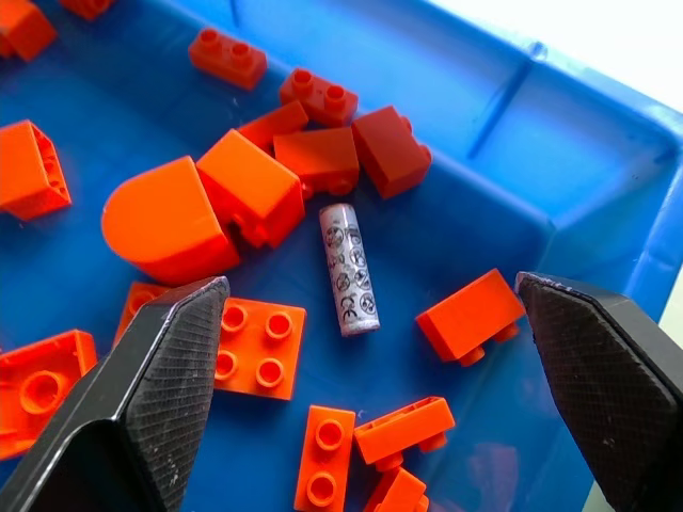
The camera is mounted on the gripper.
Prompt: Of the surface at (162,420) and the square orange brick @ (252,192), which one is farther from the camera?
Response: The square orange brick @ (252,192) is the more distant one.

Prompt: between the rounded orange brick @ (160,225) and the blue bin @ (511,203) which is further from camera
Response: The blue bin is further.

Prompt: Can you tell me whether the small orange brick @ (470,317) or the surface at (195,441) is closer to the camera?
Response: The surface at (195,441) is nearer the lens.

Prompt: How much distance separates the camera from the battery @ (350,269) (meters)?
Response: Somewhere near 0.150m.

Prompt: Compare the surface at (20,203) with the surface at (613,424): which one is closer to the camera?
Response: The surface at (613,424).

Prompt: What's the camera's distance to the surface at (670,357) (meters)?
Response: The camera is 0.062m from the surface at (670,357).

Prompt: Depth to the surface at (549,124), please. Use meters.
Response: Depth: 0.140m.

